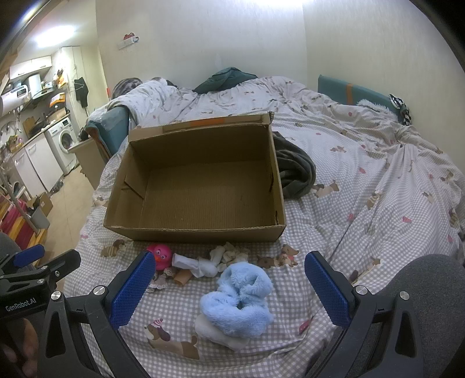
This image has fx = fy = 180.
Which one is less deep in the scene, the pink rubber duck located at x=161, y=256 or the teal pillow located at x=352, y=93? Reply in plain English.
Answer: Going with the pink rubber duck.
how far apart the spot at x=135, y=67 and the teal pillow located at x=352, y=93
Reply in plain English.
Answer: Estimated: 190.3 centimeters.
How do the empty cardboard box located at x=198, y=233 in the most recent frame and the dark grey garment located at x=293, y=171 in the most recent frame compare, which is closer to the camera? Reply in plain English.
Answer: Closer: the empty cardboard box
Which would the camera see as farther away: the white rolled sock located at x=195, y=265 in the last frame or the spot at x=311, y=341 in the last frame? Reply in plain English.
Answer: The white rolled sock located at x=195, y=265 in the last frame is further.
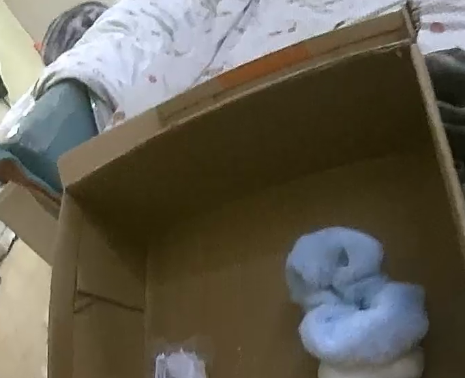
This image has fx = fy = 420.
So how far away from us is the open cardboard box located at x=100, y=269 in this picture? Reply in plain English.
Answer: It's about 33.9 centimeters away.
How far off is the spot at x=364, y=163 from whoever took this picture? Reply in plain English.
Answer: About 30.5 centimeters.
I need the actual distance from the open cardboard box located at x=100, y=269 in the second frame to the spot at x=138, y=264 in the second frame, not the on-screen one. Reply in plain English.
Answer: It's about 4.8 centimeters.
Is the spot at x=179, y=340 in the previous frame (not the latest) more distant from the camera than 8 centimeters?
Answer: Yes
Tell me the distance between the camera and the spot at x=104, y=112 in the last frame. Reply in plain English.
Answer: The spot at x=104, y=112 in the last frame sits about 83.2 centimeters away.
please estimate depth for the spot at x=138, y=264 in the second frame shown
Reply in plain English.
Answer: It's about 37.9 centimeters away.
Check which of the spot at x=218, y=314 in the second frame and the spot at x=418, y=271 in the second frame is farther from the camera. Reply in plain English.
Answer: the spot at x=218, y=314 in the second frame
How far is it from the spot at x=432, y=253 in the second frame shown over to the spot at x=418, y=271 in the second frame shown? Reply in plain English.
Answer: 1.5 centimeters or so.
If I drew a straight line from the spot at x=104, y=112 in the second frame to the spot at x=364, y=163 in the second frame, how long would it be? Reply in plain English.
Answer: That's roughly 65.6 centimeters.
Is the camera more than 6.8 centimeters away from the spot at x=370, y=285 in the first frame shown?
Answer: Yes
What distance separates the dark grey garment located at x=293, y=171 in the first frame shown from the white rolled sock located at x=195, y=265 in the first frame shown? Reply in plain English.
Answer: They're about 26.5 centimeters apart.
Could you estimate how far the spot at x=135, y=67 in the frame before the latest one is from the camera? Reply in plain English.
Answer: Approximately 119.8 centimeters.
